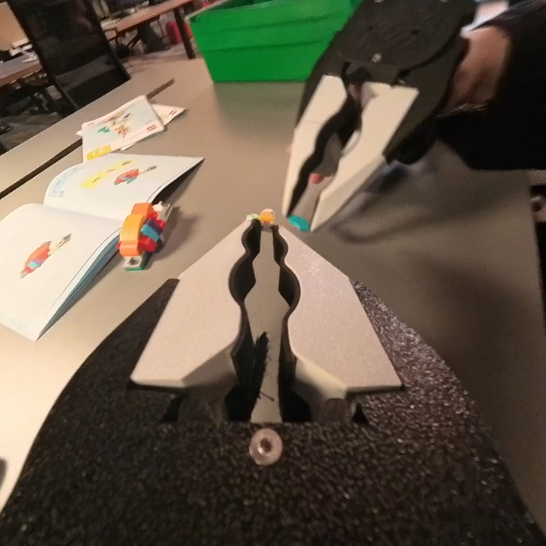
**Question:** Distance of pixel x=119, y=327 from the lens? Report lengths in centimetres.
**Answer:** 7.7 cm

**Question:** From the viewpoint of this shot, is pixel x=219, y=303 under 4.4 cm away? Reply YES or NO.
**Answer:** NO

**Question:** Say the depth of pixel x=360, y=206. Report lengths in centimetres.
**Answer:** 23.5 cm

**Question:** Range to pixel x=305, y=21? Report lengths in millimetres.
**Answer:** 352 mm

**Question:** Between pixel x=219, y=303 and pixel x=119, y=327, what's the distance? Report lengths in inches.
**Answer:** 1.1 in

